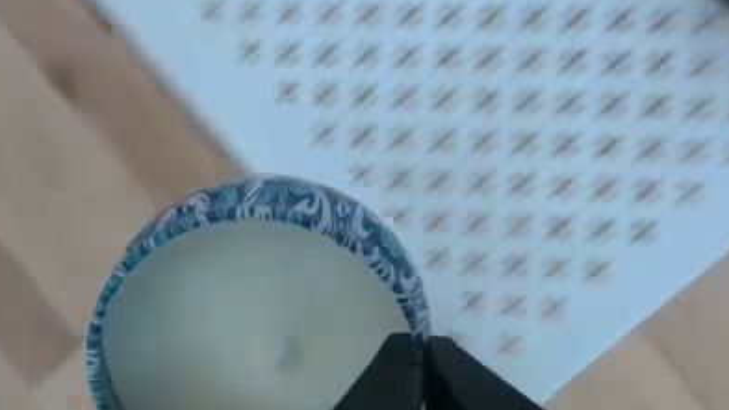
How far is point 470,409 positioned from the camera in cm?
7.2

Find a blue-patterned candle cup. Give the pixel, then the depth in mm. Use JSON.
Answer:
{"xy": [256, 321], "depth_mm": 114}

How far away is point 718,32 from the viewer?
16.3 centimetres

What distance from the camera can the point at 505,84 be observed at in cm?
16.8

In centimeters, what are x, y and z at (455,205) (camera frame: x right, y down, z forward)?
(2.5, 0.0, 16.9)

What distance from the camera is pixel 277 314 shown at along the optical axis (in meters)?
0.114

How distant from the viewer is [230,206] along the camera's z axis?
108 mm

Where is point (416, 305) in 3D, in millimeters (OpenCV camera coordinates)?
(9, 18, 108)

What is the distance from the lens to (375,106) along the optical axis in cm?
17.2

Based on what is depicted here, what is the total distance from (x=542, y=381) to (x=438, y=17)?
0.343ft

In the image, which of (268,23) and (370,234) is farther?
(268,23)

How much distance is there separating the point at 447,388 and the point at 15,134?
34.6 centimetres

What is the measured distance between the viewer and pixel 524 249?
167mm

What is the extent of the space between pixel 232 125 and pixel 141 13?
4.2 cm

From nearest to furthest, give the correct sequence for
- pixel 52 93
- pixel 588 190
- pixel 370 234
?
pixel 370 234, pixel 588 190, pixel 52 93

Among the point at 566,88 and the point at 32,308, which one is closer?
the point at 566,88

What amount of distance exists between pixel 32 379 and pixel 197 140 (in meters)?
0.172

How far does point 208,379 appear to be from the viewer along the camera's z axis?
0.377 ft
